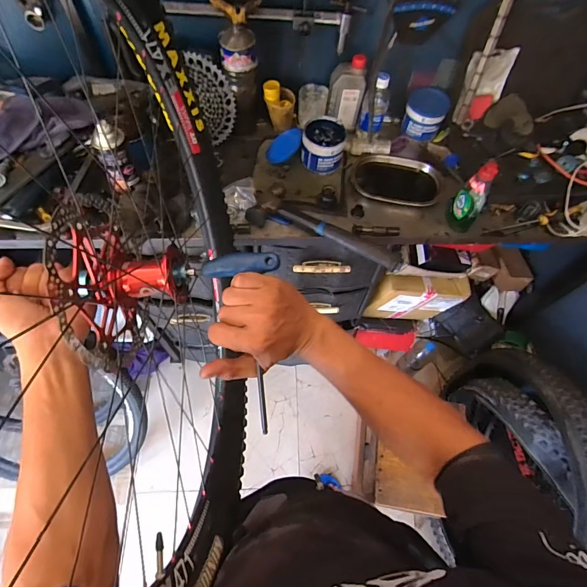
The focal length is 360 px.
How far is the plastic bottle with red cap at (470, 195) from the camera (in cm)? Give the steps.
Edges: (497, 163), (451, 227)
Actual span ~ 16.6 cm
Apparent span = sqrt((497 - 451)**2 + (227 - 163)**2) = 79 px
Depth = focal length * actual span / apparent span = 360 * 16.6 / 79 = 75.6 cm
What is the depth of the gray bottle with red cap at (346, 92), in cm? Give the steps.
Edges: (359, 53), (347, 130)
Actual span ~ 19.1 cm
Apparent span = sqrt((359 - 347)**2 + (130 - 53)**2) = 78 px
Depth = focal length * actual span / apparent span = 360 * 19.1 / 78 = 88.2 cm
